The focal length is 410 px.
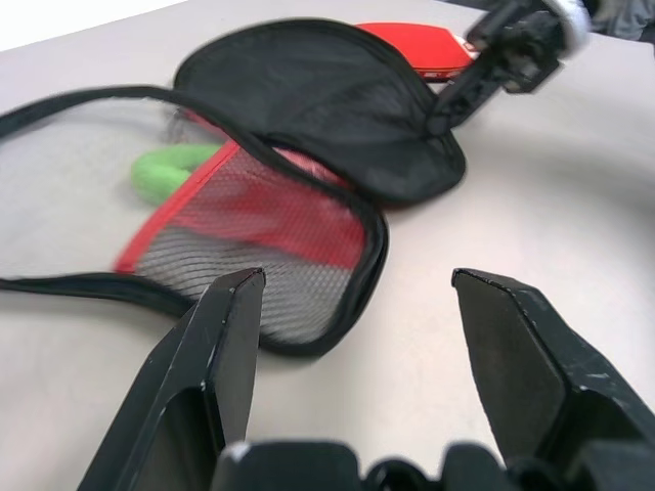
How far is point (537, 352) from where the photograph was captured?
6.7cm

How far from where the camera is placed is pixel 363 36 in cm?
36.4

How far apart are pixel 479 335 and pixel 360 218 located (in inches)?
5.71

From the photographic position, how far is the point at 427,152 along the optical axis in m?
0.295

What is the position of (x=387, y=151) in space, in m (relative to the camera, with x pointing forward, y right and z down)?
(0.285, 0.042, -0.069)

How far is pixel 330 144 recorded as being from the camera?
0.900 feet

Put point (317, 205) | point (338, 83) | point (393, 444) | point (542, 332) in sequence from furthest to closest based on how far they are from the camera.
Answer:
point (338, 83) > point (317, 205) > point (393, 444) > point (542, 332)

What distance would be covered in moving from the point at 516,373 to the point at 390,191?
0.632 feet

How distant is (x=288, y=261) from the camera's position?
210mm

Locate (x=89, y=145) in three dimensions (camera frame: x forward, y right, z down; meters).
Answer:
(0.285, -0.171, -0.075)

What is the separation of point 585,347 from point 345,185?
0.636ft

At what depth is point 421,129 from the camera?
0.306 meters

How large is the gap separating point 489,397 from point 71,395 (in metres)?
0.160

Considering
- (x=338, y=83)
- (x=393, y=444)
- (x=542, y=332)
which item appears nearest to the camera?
(x=542, y=332)

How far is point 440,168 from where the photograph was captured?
28.7 centimetres

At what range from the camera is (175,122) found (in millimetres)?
311

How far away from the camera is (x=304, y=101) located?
1.021ft

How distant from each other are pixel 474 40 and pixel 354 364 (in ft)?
0.753

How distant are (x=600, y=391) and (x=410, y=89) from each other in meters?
0.307

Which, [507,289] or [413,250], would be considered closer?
[507,289]

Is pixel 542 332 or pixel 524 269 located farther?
pixel 524 269

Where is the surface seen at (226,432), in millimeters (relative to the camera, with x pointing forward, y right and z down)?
(66, -17, 30)

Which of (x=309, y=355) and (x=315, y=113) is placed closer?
(x=309, y=355)
